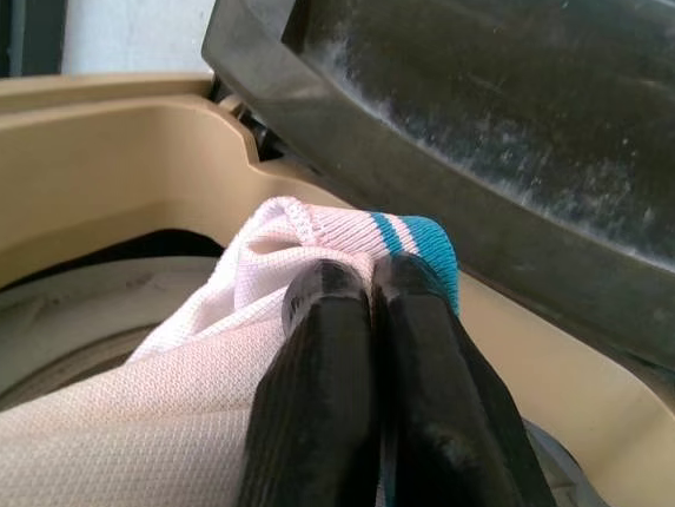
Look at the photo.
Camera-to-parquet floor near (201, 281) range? I'd need a view that shows the parquet floor, and this one doesn't.
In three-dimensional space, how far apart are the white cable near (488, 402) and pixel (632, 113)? There isn't a white cable in this view.
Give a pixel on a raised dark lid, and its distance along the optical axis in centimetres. (487, 99), 27.6 cm
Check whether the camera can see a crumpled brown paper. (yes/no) no
